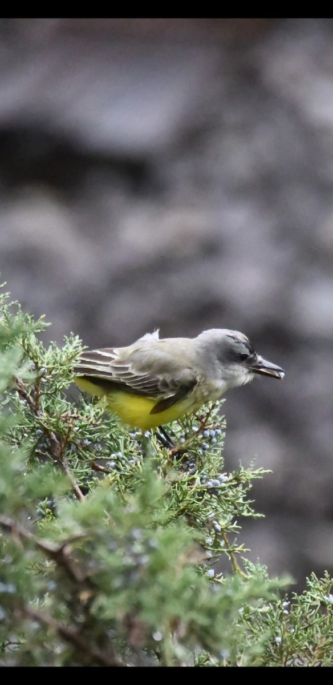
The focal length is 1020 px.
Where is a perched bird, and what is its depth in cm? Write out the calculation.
Position in the image: (170, 373)
Edges: (80, 387), (279, 367)
Size in the image = √((279 − 80)² + (387 − 367)²) = 200 px
Real size ≈ 15.5 cm
Depth = focal length × real size / size in the image = 1020 × 15.5 / 200 = 79.0 cm
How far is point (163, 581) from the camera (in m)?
0.468
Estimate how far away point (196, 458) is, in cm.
68.5
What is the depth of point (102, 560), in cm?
47.5
